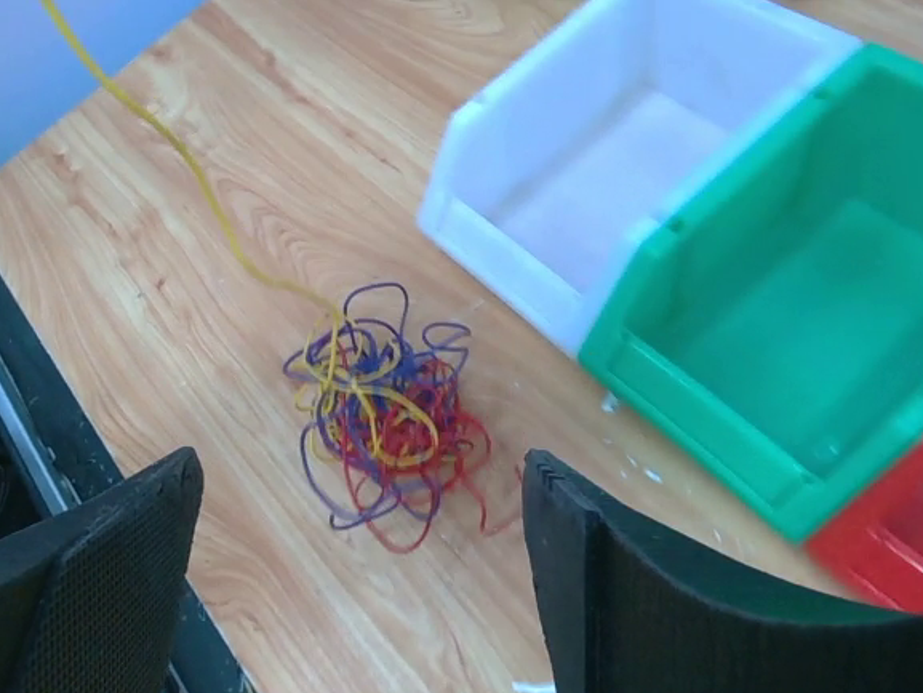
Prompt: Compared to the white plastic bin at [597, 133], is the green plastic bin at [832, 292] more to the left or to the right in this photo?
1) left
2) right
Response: 2) right

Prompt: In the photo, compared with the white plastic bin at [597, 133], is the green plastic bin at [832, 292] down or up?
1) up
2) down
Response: 2) down

